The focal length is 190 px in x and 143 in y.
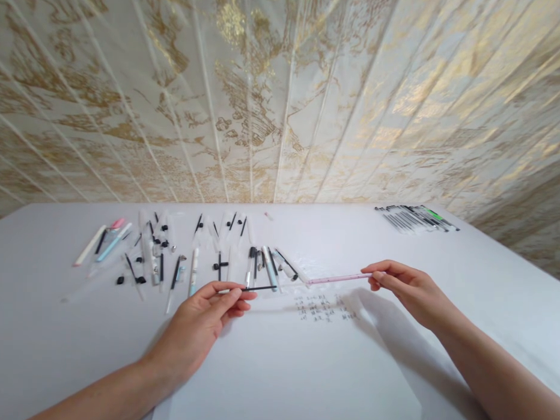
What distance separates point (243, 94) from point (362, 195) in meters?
0.48

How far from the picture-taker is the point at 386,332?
289mm

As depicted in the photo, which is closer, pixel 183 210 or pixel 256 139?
pixel 256 139

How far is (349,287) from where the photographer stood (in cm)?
34.8

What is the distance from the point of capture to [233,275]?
0.34 m

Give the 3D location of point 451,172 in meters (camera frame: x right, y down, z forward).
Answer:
(0.538, -0.154, 0.590)

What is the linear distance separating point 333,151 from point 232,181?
10.23 inches

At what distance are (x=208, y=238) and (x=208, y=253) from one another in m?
0.05

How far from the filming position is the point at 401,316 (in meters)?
0.31

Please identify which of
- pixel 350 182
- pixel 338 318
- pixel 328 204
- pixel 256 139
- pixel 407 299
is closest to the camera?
pixel 407 299

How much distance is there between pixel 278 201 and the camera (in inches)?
22.50

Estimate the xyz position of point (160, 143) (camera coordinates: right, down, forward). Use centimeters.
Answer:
(-23.4, -17.2, 37.6)

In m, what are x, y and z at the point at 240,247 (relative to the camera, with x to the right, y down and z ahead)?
(-0.085, 0.106, 0.401)

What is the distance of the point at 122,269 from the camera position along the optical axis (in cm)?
33.0

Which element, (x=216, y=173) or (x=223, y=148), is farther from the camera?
(x=216, y=173)

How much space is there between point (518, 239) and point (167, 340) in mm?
1413

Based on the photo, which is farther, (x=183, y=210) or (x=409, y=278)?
(x=183, y=210)

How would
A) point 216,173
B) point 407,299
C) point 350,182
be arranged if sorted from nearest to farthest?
1. point 407,299
2. point 216,173
3. point 350,182

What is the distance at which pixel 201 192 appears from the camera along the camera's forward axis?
500 millimetres

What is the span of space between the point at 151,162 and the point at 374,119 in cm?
47.6

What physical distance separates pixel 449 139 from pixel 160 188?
722 mm

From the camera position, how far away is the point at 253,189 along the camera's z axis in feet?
1.66

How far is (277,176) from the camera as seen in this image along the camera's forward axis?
1.561 ft
